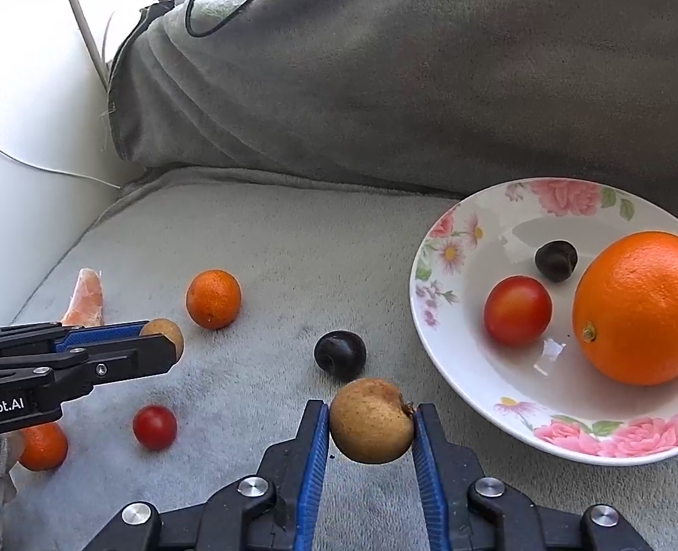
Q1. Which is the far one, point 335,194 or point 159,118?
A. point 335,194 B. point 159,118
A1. B

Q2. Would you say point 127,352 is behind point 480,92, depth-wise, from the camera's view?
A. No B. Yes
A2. A

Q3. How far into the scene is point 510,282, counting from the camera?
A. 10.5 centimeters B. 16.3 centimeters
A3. B

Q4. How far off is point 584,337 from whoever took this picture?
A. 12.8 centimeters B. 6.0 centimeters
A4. A

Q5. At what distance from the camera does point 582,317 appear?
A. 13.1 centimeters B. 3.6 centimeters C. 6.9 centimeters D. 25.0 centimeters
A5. A

